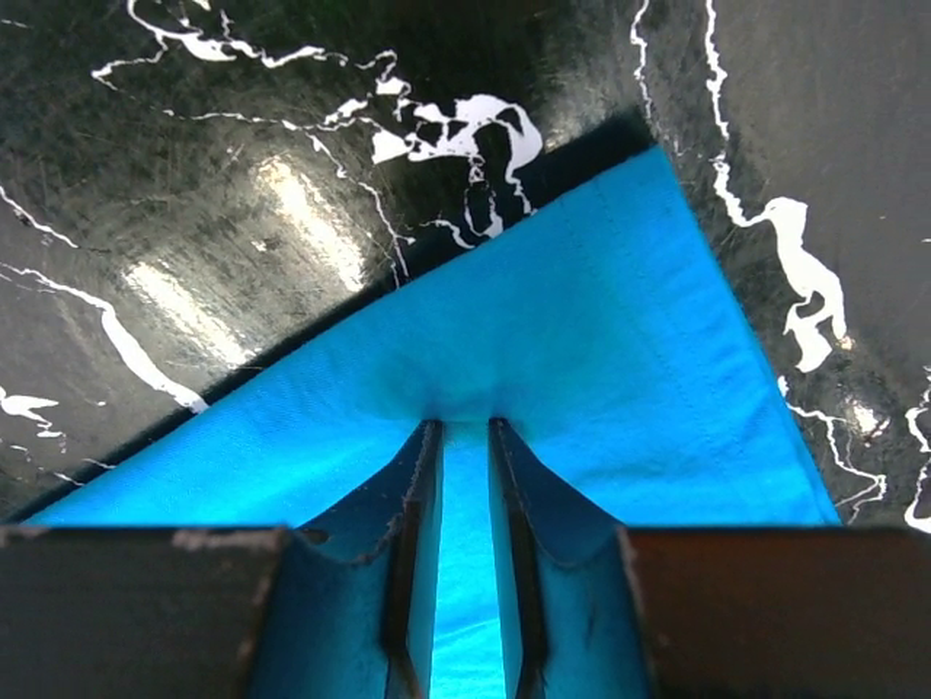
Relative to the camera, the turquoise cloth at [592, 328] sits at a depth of 12.8 centimeters.
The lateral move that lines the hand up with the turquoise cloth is 2.9 centimeters right.
